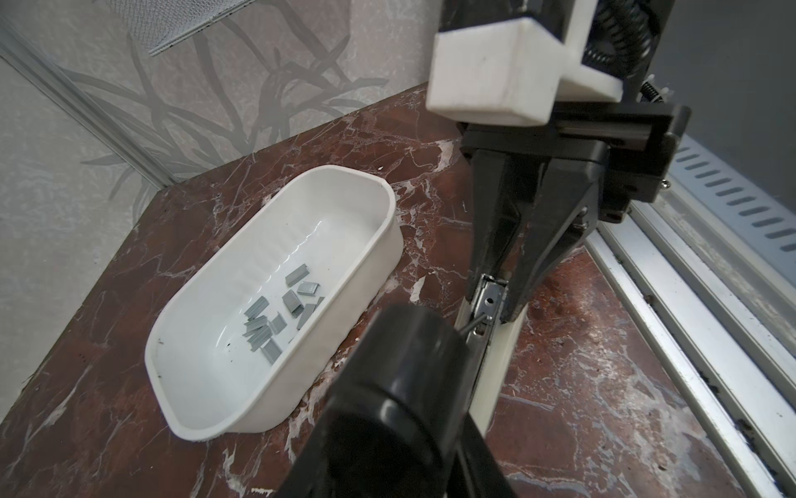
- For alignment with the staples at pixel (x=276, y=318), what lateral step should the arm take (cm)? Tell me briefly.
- Something like 13cm to the left.
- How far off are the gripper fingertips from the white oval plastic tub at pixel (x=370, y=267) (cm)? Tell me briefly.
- Close to 15cm.
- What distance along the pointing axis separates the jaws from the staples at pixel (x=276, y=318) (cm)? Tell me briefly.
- I'd say 18cm.
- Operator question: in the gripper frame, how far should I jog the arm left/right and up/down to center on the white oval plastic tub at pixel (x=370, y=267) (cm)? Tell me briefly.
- Move 2cm to the left and 4cm down.
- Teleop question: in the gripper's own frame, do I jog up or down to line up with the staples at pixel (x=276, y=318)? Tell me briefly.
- Move down.
